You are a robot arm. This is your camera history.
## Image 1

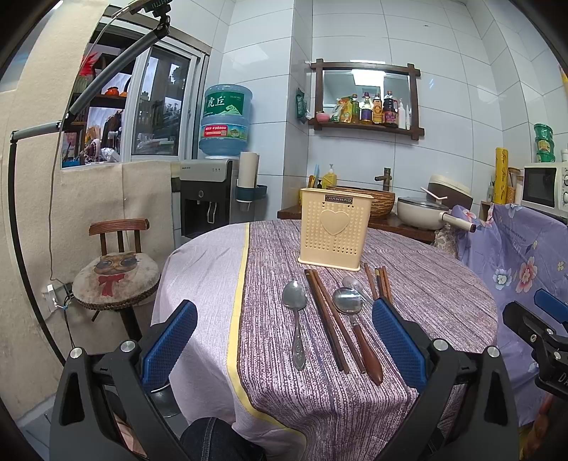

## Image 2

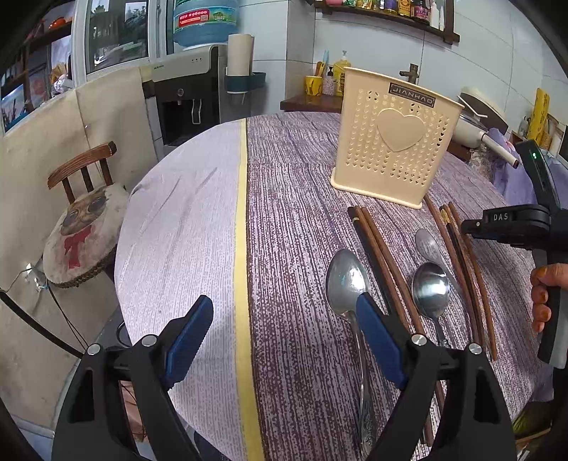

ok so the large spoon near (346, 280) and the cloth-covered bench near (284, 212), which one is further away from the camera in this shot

The cloth-covered bench.

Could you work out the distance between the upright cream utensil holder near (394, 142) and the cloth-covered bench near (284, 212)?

14.8 cm.

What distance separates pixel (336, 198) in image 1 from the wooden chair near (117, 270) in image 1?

65.9 cm.

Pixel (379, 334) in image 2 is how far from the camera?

7.5 cm.

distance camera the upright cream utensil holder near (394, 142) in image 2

20.4 cm.

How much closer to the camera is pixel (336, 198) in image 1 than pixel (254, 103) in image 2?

43.6 cm.

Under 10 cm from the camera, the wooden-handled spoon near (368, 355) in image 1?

No.

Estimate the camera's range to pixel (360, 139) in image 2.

21.7 cm.

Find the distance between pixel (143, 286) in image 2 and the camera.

15.6 cm.

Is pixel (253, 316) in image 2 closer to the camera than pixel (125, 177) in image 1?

Yes.

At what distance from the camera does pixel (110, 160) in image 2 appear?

58.8 cm.

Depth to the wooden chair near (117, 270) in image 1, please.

53.1 cm.

